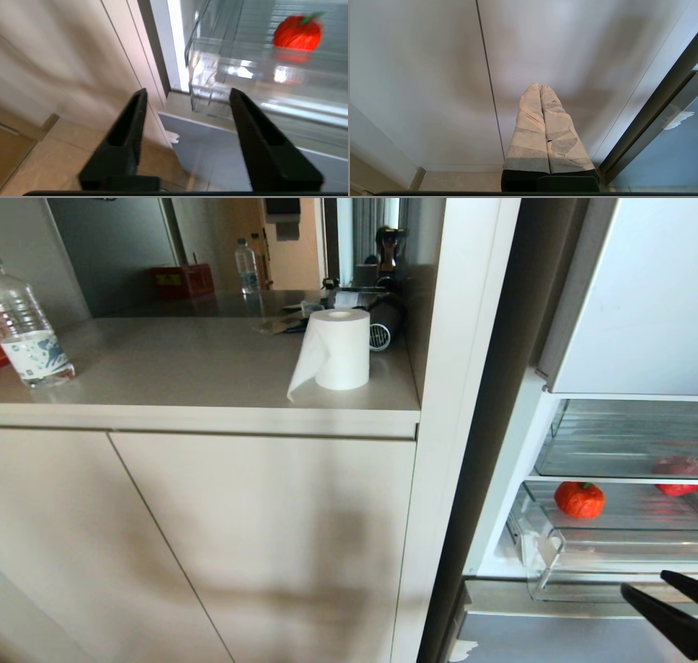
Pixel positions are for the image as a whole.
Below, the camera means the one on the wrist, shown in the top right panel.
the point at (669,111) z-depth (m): 0.571
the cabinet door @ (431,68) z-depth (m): 0.492
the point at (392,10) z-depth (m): 0.377
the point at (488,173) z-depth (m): 1.071
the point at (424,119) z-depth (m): 0.665
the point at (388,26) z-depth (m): 0.402
